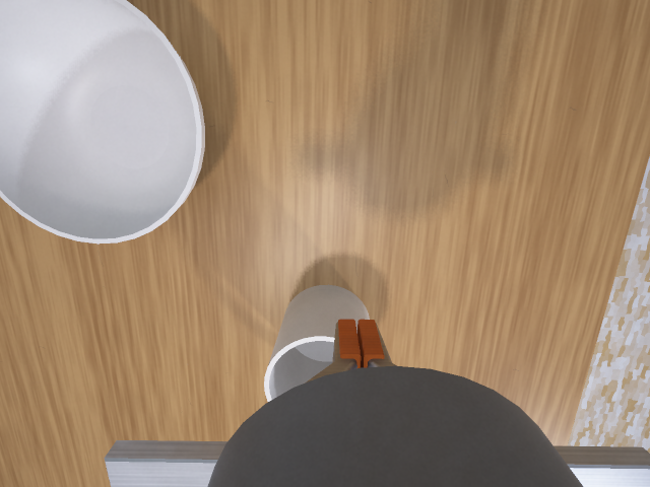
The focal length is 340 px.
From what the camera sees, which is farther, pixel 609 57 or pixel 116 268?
pixel 116 268

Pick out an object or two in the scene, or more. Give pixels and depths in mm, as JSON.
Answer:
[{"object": "bowl", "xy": [94, 119], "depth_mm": 236}, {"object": "mug", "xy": [306, 326], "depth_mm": 209}]

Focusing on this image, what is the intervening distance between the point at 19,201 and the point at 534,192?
342mm

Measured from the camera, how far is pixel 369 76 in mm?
225

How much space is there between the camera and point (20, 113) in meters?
0.216

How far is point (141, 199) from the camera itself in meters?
0.240

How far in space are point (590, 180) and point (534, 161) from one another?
1.68 inches

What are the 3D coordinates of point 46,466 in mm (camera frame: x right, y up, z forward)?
(-277, -221, 333)

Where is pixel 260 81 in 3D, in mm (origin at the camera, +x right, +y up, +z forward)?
(-44, 110, 229)

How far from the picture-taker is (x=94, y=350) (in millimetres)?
294

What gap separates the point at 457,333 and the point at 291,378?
0.138 meters

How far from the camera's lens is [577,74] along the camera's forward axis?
220 millimetres

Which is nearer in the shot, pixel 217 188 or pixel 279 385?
pixel 279 385

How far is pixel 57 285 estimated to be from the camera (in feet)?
0.911

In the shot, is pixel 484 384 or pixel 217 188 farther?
pixel 484 384

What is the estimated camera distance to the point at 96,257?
0.269 metres

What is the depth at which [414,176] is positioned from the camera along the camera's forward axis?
0.242 m

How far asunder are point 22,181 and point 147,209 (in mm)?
75
